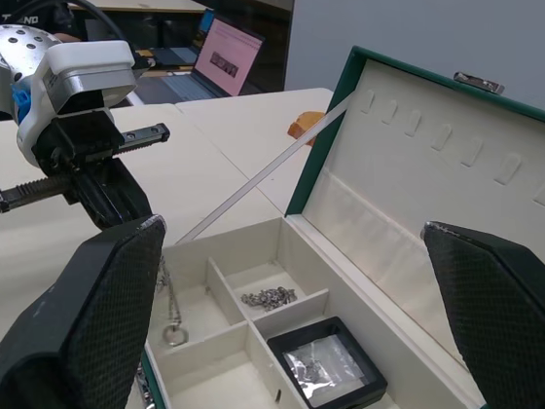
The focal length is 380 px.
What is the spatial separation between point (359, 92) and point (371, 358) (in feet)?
0.729

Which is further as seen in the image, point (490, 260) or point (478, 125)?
point (478, 125)

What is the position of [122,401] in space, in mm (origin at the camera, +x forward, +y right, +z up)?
(73, -29, -38)

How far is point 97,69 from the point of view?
21.1cm

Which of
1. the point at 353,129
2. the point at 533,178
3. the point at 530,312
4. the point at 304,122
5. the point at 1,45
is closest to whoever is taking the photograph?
the point at 530,312

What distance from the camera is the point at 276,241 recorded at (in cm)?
38.2

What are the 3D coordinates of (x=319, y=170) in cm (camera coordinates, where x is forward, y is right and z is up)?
(36.7, 4.5, 3.2)

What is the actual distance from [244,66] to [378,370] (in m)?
1.019

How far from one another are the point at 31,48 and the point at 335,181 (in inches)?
10.45

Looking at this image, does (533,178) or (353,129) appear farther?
(353,129)

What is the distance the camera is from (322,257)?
33.1 cm

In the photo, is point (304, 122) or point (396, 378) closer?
point (396, 378)

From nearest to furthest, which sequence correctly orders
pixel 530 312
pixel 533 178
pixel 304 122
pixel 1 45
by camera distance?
pixel 530 312 < pixel 533 178 < pixel 1 45 < pixel 304 122

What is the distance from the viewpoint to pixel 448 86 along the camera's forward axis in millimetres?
266

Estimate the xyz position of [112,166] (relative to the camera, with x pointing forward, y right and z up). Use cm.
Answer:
(26.4, -11.3, 2.7)

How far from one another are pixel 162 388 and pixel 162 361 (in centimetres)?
4.6

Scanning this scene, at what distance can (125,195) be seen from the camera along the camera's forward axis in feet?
0.835

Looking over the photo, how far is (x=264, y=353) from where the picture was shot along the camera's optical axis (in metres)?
0.277

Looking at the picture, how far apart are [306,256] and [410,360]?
124 mm

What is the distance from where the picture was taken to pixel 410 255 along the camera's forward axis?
0.953ft

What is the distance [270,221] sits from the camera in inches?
14.44

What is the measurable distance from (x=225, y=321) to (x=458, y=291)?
267 mm

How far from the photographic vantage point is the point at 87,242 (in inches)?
2.98
